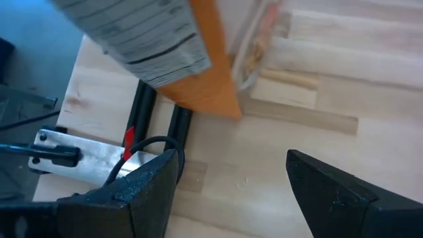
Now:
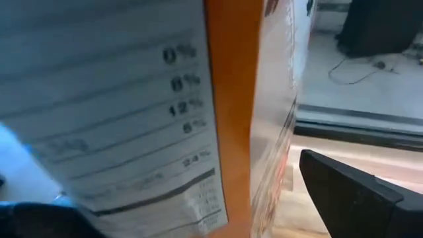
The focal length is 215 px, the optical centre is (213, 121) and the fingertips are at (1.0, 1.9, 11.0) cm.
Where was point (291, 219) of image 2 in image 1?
[284, 62]
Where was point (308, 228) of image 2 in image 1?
[300, 69]
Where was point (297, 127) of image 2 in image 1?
out of view
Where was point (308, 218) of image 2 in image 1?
[305, 60]
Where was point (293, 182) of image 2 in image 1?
[289, 30]
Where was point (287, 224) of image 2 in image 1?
[279, 66]
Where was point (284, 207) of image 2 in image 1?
[278, 53]
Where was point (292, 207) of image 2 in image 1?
[286, 52]
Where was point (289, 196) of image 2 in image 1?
[285, 43]
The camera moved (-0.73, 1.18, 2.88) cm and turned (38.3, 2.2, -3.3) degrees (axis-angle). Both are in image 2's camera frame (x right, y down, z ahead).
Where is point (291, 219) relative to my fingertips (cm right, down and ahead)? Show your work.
Match in image 1: (284, 62)
Lens distortion: small
Without the rotation = (284, 62) rotated by (-38.3, -2.2, 3.3) degrees = (277, 216)
Shift in x = 277 - 291 = -14 px
Pixels from centre = 277 - 213 = 64 px
Depth = (focal length * move right - pixels from centre * move ahead) / shift = (215 * (-0.73) - 64 * 2.88) / (-14) = (-156.95 - 184.32) / (-14) = -341.27 / (-14) = 24.4 cm
Right of the camera ~ 8.9 cm
Down from the camera ~ 11.3 cm
Offset = (right, down, depth) - fingertips = (8.9, 11.3, 24.4) - (1.0, 1.9, 11.0) = (7.9, 9.4, 13.4) cm
Between the fingers? no
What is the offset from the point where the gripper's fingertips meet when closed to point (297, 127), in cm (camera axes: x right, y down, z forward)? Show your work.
Match in image 1: out of view, so can't triangulate
Estimated depth ~ 34.6 cm
Right of the camera ~ 13.6 cm
Down from the camera ~ 1.1 cm
Offset = (right, down, depth) - fingertips = (13.6, 1.1, 34.6) - (1.0, 1.9, 11.0) = (12.6, -0.8, 23.6) cm
Between the fingers? no
